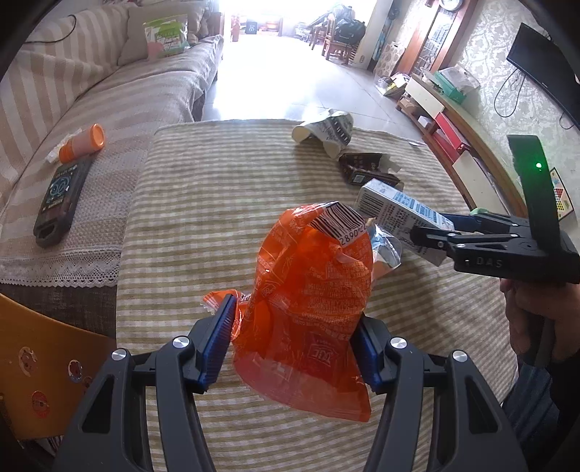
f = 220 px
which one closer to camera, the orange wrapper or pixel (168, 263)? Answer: the orange wrapper
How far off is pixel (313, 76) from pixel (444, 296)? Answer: 209.5 cm
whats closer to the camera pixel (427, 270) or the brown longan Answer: I can't see the brown longan here.
